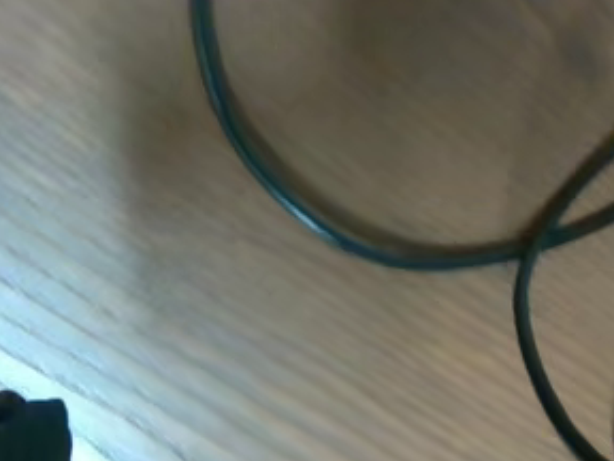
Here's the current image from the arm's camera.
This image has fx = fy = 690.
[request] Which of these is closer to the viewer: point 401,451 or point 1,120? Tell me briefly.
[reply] Point 1,120, by the look of it.
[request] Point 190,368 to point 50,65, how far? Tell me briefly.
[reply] It comes to 3.5 inches.
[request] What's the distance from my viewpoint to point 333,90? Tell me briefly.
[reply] Approximately 7.8 inches.
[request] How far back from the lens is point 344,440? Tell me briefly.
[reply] It's 8.3 inches away.
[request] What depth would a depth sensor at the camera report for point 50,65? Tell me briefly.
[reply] 7.1 inches, roughly.
